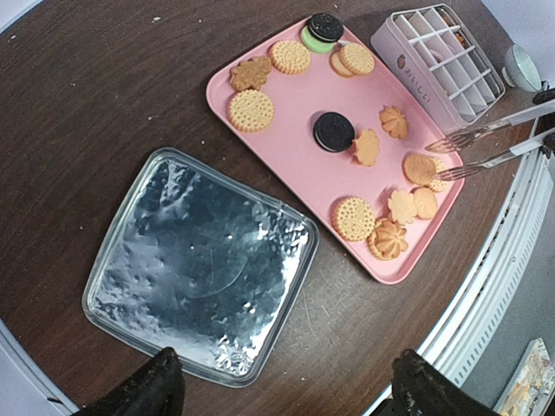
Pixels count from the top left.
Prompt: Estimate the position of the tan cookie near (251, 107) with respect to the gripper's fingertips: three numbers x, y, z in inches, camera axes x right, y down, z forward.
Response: -1.4, -6.5, 7.5

